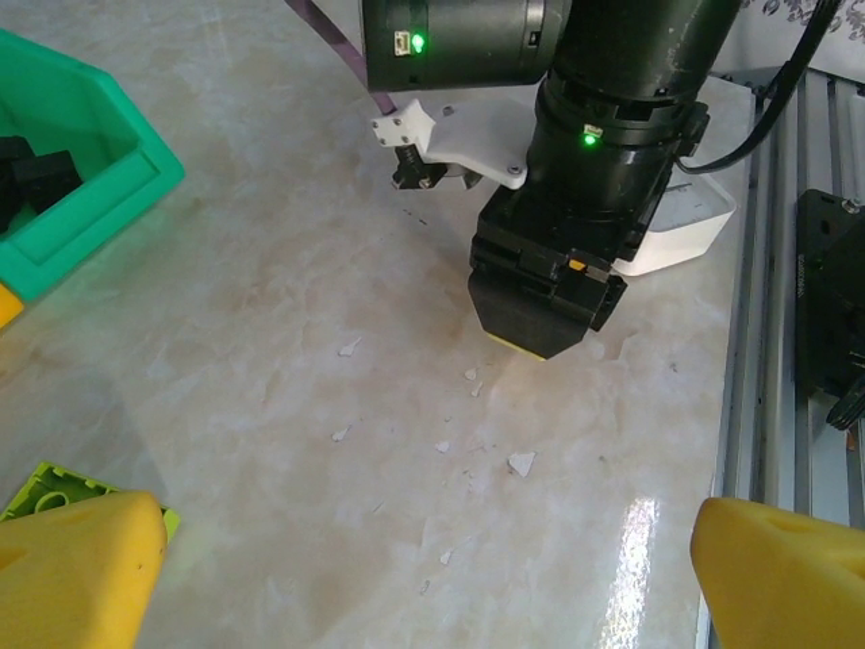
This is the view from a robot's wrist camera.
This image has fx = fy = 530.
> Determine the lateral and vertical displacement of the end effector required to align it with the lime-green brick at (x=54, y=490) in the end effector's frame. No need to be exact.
17 centimeters to the left, 10 centimeters down
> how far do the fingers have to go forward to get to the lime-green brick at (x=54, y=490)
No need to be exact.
~11 centimeters
